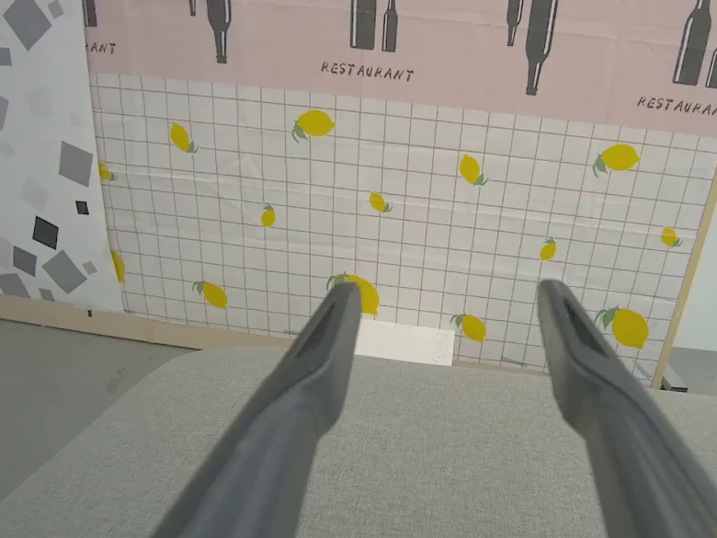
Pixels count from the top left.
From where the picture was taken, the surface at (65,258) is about 1.194 m away.
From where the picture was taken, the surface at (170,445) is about 0.385 m away.
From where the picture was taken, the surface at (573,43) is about 0.755 m away.
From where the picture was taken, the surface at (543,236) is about 0.887 m away.
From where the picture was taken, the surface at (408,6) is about 0.799 m away.
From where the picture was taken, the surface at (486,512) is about 0.301 m away.
